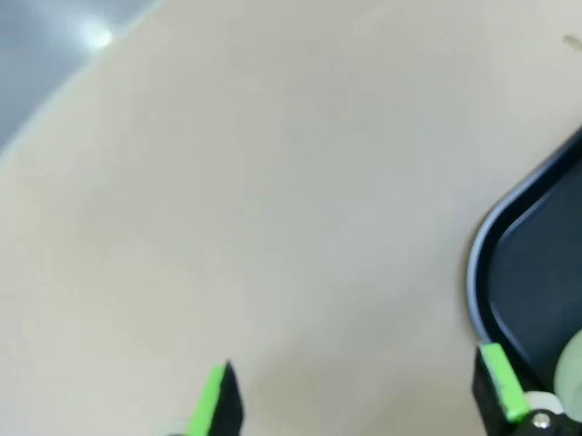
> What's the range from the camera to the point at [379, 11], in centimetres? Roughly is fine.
26 centimetres
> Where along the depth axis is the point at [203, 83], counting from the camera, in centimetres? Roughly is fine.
28 centimetres
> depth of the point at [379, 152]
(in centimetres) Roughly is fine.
24 centimetres
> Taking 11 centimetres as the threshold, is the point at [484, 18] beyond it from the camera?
Yep
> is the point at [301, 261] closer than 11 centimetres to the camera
Nope
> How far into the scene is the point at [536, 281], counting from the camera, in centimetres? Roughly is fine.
21 centimetres
